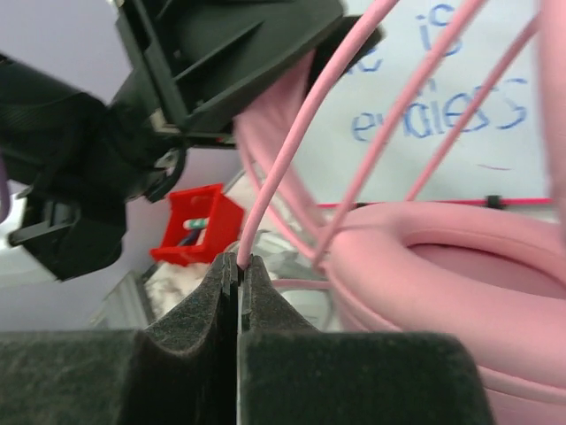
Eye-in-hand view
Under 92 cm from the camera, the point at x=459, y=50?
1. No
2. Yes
2
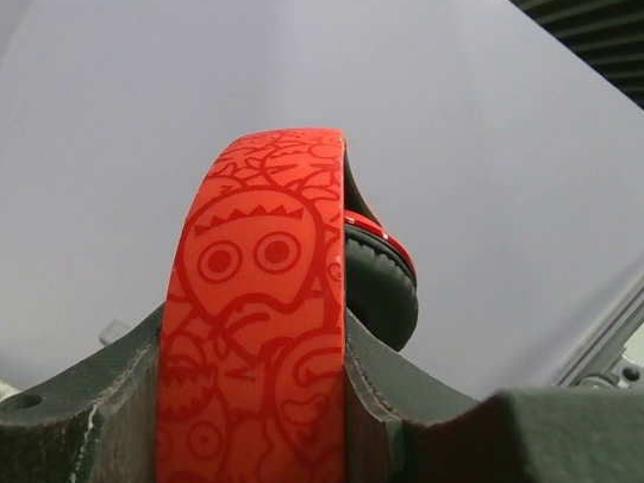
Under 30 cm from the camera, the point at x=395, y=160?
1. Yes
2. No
2
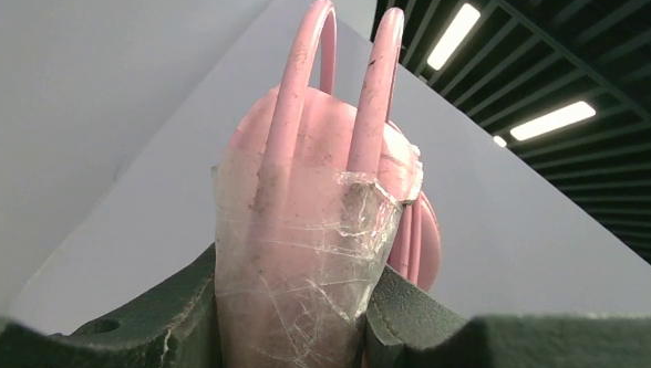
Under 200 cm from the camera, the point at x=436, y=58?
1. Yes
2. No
2
